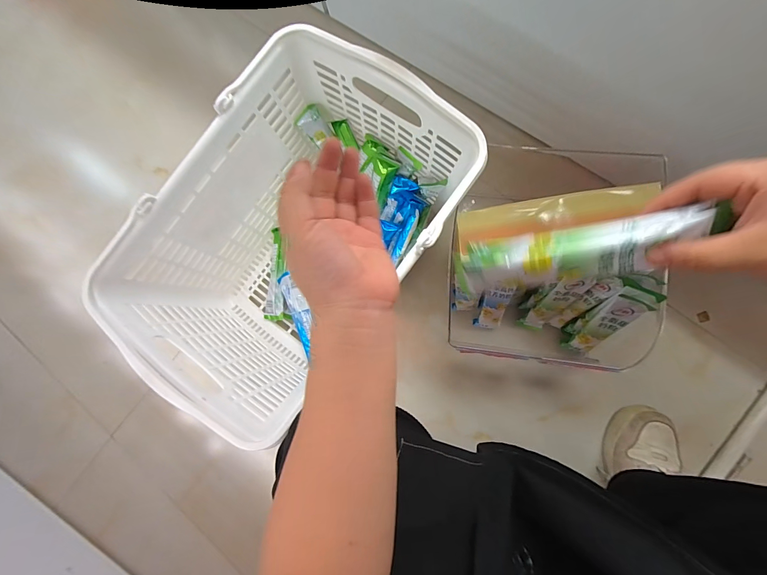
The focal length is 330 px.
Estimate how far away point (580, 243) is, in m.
0.24
